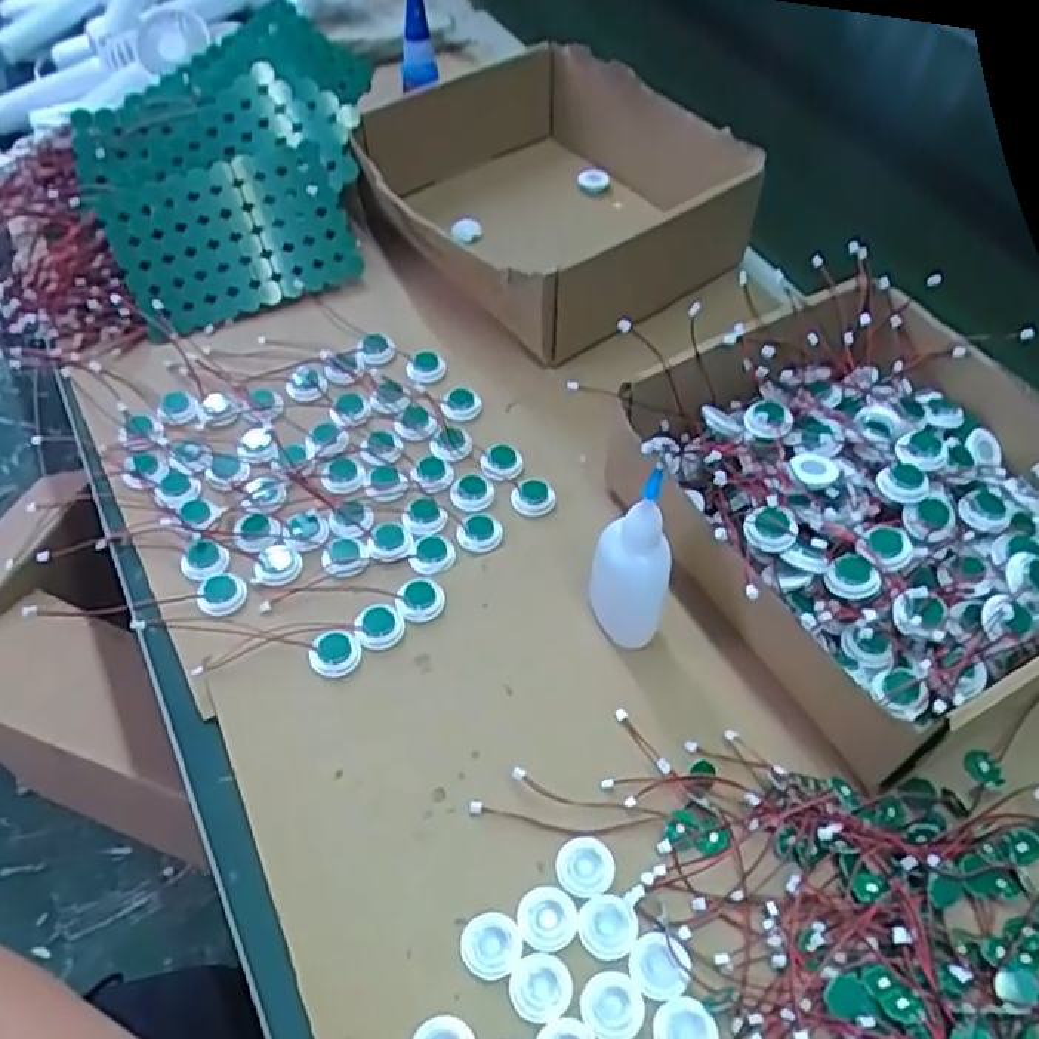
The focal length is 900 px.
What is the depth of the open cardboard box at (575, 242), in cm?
58.9
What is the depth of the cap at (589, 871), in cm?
35.8
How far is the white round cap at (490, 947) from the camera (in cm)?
34.0
